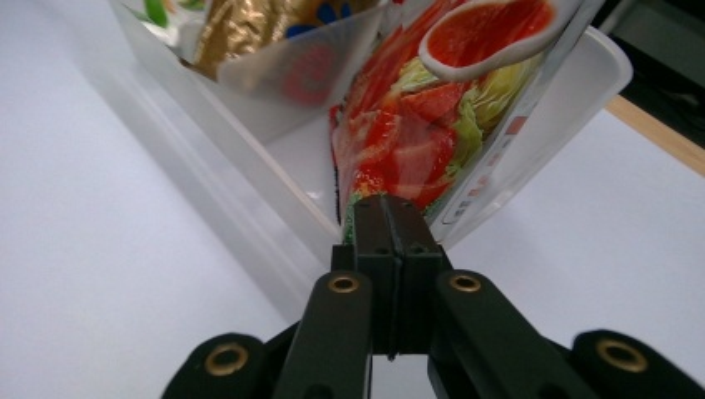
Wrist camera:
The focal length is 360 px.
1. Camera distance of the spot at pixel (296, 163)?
The spot at pixel (296, 163) sits about 205 mm away.
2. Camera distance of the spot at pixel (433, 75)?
The spot at pixel (433, 75) sits about 129 mm away.
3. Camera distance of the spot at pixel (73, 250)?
The spot at pixel (73, 250) sits about 158 mm away.
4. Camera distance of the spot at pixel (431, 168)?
The spot at pixel (431, 168) sits about 136 mm away.
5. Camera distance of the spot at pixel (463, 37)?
The spot at pixel (463, 37) sits about 122 mm away.
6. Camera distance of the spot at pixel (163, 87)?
The spot at pixel (163, 87) sits about 210 mm away.
